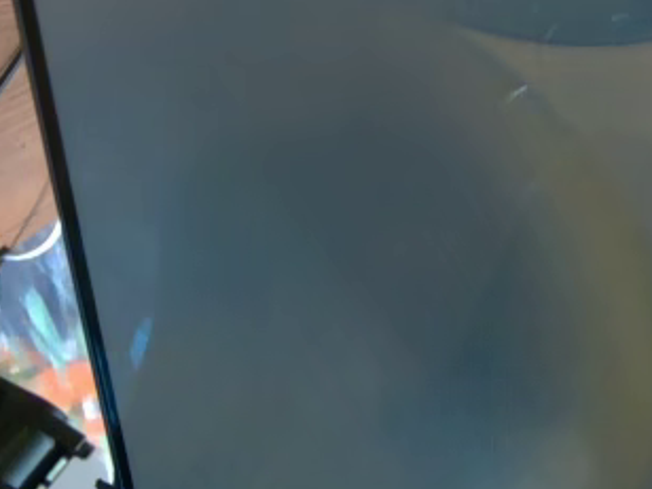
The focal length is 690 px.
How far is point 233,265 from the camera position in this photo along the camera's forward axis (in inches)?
2.99

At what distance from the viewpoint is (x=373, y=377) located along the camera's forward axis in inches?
3.07

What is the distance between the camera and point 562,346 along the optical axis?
2.90 inches

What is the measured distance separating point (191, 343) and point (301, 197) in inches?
0.84

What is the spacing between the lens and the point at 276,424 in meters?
0.081

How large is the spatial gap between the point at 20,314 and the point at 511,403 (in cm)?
121.3

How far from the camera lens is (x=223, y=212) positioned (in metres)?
0.074

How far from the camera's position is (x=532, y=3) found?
6.3 centimetres

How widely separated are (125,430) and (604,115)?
0.065 metres

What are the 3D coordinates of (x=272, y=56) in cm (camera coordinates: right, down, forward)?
(-0.5, -1.8, 6.9)

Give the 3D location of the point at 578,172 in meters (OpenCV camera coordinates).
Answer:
(0.026, -0.007, 0.067)

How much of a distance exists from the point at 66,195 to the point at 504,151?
0.149ft

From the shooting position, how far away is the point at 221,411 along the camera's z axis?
0.082 m

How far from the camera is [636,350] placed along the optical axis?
0.239 feet

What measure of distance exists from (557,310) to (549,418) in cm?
1.4

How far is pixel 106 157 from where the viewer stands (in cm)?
7.4

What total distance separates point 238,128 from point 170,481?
1.74 inches

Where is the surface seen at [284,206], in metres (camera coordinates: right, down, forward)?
(-0.004, -0.004, 0.073)
